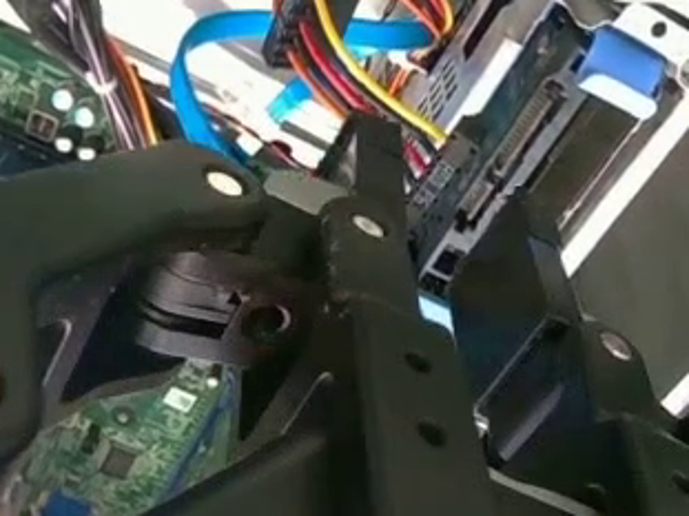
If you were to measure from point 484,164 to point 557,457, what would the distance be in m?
0.102

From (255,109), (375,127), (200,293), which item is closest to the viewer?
(200,293)

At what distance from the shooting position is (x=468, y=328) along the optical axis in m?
0.144

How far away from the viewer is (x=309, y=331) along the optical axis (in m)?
0.107

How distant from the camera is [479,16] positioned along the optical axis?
22.2 centimetres

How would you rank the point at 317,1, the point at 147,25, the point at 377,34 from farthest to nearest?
the point at 147,25 > the point at 377,34 > the point at 317,1

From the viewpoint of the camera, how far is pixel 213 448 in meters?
0.406

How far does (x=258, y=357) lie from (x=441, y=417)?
0.106 feet

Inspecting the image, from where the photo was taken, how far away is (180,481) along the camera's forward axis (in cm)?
43.2

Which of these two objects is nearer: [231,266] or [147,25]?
[231,266]

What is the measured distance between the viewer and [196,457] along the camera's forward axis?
0.421m

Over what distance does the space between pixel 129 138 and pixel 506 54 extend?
14.6 cm

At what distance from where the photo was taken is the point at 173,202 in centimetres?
10.1

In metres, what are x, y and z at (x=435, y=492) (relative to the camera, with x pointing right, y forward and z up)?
(0.008, 0.073, -0.020)

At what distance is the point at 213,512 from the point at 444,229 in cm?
14.0

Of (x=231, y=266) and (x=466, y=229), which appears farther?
(x=466, y=229)

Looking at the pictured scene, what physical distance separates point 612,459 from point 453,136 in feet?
0.374

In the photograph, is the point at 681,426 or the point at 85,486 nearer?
the point at 681,426

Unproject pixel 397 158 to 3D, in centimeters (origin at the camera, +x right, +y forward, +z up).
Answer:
(0.9, 14.4, 1.6)

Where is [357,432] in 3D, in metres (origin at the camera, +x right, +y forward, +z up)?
(0.001, 0.079, -0.016)

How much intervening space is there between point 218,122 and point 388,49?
3.09 inches

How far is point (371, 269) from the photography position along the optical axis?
0.107 metres

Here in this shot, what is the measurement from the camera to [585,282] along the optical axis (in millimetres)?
322
